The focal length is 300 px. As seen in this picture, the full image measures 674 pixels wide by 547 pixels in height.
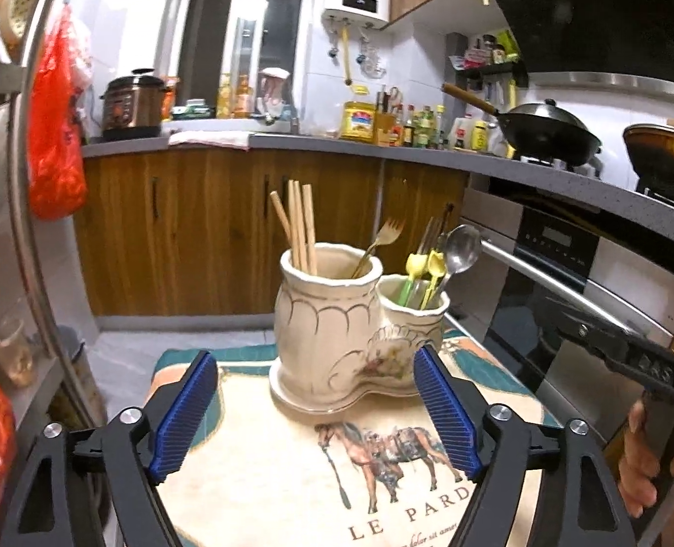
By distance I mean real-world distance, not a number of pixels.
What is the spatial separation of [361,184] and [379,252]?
10.72 inches

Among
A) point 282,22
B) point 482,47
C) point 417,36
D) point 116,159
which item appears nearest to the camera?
point 116,159

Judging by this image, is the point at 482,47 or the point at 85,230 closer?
the point at 85,230

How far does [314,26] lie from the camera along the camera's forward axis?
1.238 m

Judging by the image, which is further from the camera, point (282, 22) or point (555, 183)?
point (282, 22)

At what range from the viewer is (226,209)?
100.3 centimetres

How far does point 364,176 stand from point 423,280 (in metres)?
0.868

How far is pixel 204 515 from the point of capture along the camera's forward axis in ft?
0.520

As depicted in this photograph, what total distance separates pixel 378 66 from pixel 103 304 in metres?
1.813

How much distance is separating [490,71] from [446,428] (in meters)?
1.488

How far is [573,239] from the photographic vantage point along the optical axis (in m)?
0.416

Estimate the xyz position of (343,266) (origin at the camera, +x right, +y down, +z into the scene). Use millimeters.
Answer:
(6, -7, 287)

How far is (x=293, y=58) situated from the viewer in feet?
4.737

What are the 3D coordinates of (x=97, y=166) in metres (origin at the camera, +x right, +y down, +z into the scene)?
(-0.832, -0.383, 0.772)

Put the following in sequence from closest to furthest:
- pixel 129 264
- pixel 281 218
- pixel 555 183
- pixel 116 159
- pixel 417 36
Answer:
pixel 281 218 < pixel 555 183 < pixel 116 159 < pixel 129 264 < pixel 417 36

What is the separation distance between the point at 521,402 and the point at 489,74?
54.90 inches

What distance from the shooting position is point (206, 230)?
1.010 meters

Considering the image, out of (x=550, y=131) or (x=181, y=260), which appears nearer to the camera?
(x=550, y=131)

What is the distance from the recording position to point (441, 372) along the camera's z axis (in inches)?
3.80

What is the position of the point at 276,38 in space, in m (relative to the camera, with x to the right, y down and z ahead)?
(-0.327, -1.373, 1.358)

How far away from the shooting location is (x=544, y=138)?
63.1 cm

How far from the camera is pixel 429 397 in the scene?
0.100 meters

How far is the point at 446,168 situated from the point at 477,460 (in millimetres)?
811
